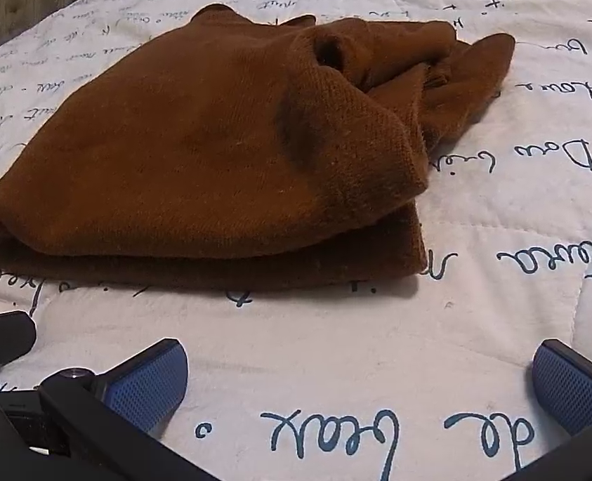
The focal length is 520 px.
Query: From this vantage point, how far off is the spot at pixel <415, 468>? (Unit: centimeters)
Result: Approx. 11.1 centimeters.
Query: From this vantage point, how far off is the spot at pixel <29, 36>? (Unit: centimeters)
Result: Approx. 63.7 centimeters.
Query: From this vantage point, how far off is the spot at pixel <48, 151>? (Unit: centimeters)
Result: Approx. 21.6 centimeters.
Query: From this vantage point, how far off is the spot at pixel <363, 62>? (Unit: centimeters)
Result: Approx. 20.0 centimeters.
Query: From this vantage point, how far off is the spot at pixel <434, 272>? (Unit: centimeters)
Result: Approx. 16.4 centimeters.
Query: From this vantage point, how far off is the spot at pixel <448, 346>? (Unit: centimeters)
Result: Approx. 14.0 centimeters.
